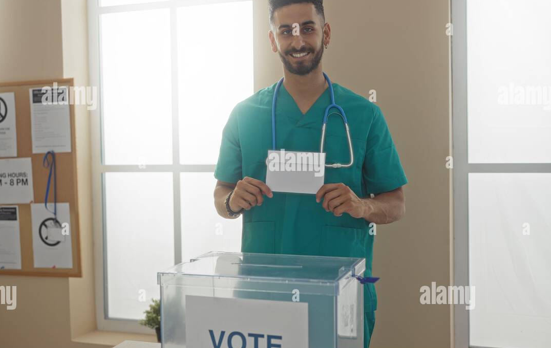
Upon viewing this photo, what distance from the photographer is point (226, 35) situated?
9.04ft

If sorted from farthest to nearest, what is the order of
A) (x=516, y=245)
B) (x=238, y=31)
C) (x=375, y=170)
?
(x=238, y=31) > (x=516, y=245) > (x=375, y=170)

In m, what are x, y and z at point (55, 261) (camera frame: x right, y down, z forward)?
(-1.21, 0.48, 2.84)

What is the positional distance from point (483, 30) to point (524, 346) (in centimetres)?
147

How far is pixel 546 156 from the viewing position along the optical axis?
7.34 ft

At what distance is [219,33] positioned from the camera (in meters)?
2.76

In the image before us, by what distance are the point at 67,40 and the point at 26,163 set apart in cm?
72

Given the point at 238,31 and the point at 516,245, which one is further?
the point at 238,31

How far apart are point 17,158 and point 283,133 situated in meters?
1.87

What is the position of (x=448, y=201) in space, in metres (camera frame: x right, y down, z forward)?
(0.77, 0.12, 2.21)

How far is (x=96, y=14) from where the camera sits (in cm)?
297

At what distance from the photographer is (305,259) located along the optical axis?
1.00 m

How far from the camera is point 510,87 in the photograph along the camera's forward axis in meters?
2.28

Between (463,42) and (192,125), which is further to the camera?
(192,125)

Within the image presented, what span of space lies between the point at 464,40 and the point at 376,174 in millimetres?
997

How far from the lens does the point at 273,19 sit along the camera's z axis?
176 centimetres

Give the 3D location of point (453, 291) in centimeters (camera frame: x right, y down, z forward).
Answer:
(83, 55, 232)

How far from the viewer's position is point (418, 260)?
225 cm

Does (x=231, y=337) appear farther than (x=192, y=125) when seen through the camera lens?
No

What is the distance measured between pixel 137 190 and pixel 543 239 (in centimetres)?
212

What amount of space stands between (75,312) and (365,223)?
1923 millimetres

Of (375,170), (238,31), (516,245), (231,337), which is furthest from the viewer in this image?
(238,31)

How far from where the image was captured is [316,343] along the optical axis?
0.77m
